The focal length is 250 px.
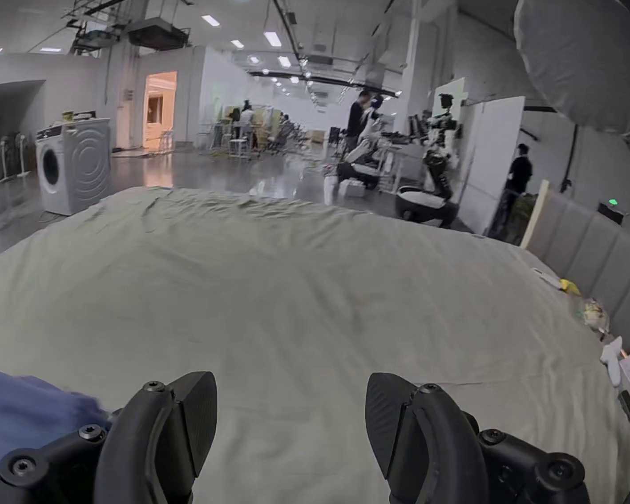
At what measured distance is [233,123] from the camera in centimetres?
518.0

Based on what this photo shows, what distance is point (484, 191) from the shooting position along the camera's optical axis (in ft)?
8.683

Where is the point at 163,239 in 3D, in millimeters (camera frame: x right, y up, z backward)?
(-357, 32, -530)

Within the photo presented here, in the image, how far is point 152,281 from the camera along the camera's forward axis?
0.392m

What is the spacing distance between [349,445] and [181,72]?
307.74 inches

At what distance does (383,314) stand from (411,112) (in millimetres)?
5972

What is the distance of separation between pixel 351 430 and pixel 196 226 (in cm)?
59.7

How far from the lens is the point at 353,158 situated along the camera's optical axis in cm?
389.4

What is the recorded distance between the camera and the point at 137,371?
234mm

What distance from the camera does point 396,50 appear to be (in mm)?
5130

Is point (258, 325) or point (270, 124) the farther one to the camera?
point (270, 124)

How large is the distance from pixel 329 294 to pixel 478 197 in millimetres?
3181

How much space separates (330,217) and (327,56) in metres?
7.615

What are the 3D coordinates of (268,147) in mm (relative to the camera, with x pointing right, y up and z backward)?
(-1160, 2720, -6140)

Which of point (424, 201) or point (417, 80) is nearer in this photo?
point (424, 201)

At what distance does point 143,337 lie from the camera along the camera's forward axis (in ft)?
0.925

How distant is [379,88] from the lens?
613.7cm

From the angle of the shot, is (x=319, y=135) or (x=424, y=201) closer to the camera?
(x=424, y=201)

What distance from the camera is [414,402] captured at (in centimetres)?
7.5

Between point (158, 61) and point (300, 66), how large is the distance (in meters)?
4.036

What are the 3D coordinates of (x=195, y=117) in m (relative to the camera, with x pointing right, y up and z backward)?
(-3.044, 3.613, -5.592)

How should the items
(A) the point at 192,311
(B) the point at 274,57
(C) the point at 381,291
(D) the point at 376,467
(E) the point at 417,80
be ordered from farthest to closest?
(B) the point at 274,57
(E) the point at 417,80
(C) the point at 381,291
(A) the point at 192,311
(D) the point at 376,467

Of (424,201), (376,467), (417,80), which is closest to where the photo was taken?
(376,467)
